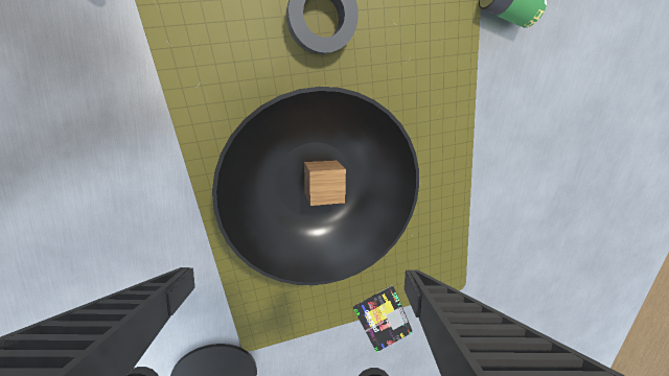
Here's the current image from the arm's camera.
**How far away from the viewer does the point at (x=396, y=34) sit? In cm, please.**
26.1

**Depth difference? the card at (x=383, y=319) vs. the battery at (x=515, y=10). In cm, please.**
10.9

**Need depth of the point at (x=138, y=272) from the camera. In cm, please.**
27.4

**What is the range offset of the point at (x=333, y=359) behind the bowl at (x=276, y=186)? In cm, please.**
9.5

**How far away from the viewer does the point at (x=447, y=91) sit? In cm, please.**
29.0

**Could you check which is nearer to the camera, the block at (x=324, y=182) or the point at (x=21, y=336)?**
point at (x=21, y=336)

